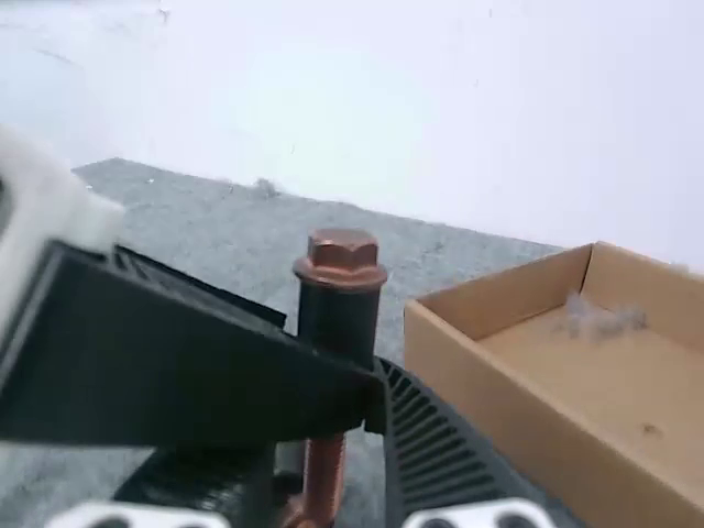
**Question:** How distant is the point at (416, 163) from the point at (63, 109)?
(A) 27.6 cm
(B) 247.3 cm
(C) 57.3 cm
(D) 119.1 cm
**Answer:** C

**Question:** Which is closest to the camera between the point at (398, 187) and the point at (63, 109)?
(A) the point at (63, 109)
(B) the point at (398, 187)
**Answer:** B

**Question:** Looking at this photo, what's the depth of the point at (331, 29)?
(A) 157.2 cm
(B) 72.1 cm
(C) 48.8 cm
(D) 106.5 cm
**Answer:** C

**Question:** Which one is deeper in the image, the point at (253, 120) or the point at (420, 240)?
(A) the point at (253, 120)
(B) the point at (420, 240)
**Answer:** A

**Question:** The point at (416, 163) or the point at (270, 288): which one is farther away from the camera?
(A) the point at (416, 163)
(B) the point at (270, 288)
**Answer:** A

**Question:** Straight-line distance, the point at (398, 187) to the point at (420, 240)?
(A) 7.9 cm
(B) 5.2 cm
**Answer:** A

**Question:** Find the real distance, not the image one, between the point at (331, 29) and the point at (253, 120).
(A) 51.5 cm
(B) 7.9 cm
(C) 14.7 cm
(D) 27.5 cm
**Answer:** C

